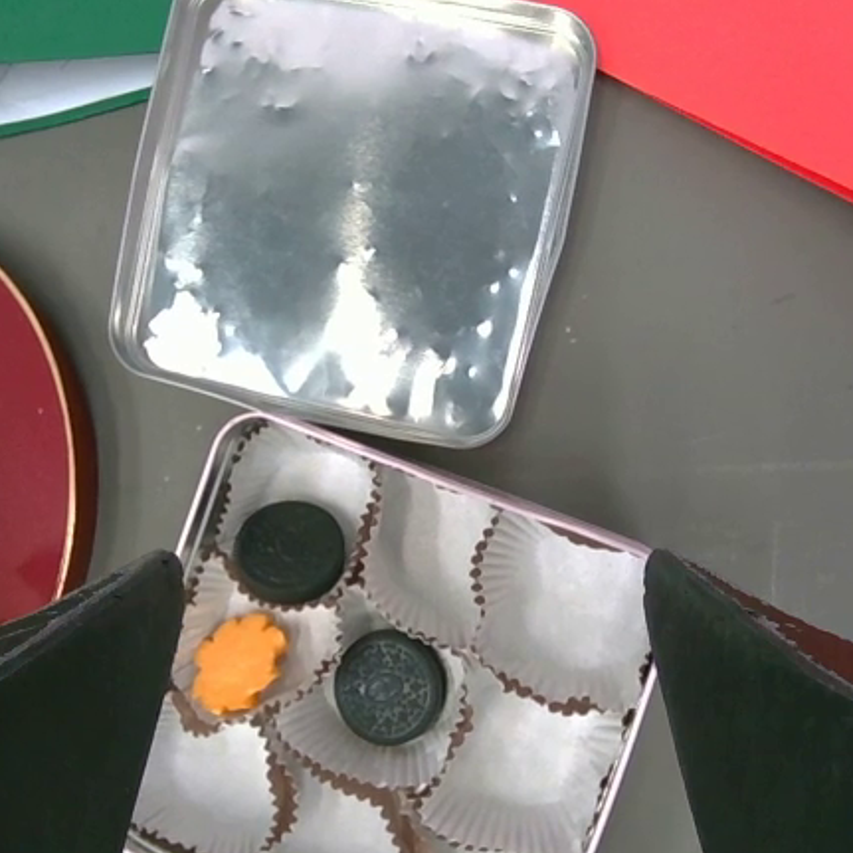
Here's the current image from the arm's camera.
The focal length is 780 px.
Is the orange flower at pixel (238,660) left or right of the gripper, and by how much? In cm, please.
The lateral move that lines the hand up with the orange flower at pixel (238,660) is 7.6 cm to the left.

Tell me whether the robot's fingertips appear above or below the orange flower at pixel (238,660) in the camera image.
In the camera image, the robot's fingertips are above the orange flower at pixel (238,660).

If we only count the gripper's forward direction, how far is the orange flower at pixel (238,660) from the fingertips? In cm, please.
To be level with the orange flower at pixel (238,660), the gripper must still advance 6.4 cm.

